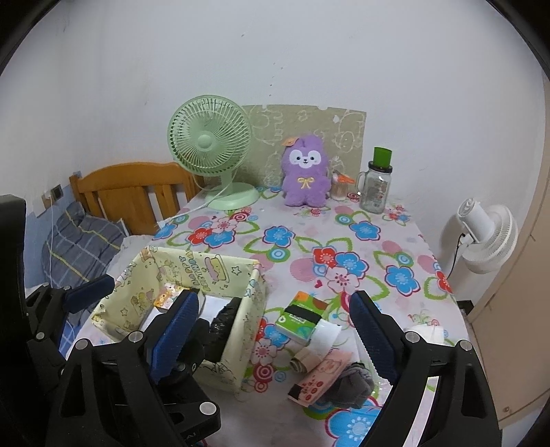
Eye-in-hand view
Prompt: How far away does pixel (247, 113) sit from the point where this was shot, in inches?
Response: 23.5 inches

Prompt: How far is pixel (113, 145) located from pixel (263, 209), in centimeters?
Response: 78.6 centimeters

